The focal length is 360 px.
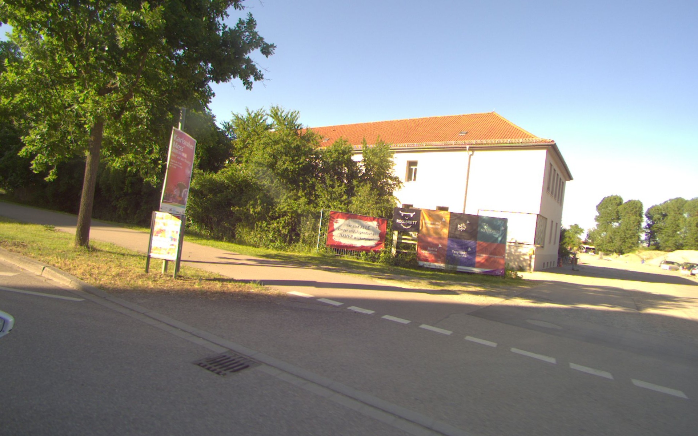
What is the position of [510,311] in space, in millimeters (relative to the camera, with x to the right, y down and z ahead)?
(3724, 1881, 8361)

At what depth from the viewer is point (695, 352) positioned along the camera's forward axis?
6.51 metres

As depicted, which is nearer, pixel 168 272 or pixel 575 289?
pixel 168 272

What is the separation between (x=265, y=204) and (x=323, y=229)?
9.69 ft

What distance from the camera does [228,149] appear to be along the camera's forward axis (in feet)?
80.7

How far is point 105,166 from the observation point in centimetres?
1933

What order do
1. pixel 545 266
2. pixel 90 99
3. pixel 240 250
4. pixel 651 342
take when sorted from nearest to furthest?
pixel 651 342 < pixel 90 99 < pixel 240 250 < pixel 545 266

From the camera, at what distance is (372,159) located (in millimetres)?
20749

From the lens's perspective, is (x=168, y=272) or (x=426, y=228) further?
(x=426, y=228)

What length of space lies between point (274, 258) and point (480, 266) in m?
9.05

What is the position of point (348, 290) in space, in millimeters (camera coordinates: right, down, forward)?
(-39, 1412, 8327)

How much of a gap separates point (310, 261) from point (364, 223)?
3622 millimetres

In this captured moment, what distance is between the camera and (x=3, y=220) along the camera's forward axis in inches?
539

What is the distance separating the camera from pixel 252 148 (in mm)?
20604

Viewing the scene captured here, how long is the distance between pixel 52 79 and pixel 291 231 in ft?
31.4

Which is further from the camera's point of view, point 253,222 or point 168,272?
point 253,222

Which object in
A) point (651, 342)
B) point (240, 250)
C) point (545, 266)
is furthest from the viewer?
point (545, 266)

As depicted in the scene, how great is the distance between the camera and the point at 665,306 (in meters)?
14.0

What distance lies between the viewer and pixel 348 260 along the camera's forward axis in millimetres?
14863

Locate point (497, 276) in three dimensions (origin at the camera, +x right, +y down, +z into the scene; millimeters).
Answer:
(6532, 2105, 15985)

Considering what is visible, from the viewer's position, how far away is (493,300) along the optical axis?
980 cm

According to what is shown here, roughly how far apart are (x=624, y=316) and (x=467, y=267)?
21.3 feet

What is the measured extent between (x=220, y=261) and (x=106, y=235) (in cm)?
598
